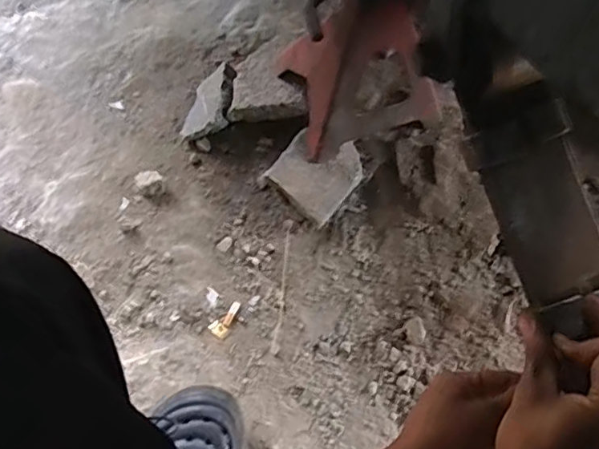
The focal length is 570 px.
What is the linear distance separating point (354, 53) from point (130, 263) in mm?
379

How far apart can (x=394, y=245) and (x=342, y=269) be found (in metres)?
0.070

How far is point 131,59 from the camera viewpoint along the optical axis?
0.841 m

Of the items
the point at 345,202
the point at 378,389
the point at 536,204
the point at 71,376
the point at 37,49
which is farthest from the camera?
the point at 37,49

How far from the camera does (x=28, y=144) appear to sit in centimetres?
80.9

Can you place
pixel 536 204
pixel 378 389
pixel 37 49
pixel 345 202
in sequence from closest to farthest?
1. pixel 536 204
2. pixel 378 389
3. pixel 345 202
4. pixel 37 49

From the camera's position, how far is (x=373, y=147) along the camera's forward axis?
0.744 meters

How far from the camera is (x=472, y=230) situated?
67.5 centimetres

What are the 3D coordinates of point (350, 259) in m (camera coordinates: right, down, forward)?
(0.063, 0.043, 0.698)

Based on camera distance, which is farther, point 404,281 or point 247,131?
point 247,131

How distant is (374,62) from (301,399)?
0.457 m

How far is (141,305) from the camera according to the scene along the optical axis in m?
0.715

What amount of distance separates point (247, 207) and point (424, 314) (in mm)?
264

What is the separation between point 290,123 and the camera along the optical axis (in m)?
0.756

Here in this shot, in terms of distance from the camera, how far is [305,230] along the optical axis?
0.724 metres

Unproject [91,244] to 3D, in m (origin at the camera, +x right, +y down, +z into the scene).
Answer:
(-0.267, 0.025, 0.748)

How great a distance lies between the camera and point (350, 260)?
69.8 cm

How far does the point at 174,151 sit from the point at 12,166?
0.221 metres

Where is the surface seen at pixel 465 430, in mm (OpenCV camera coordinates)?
(106, 132, 363)

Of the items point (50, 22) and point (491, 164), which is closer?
point (491, 164)

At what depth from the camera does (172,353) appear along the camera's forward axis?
0.686 m

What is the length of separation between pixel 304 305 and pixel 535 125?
381 millimetres

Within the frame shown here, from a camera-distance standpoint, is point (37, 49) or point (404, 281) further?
point (37, 49)
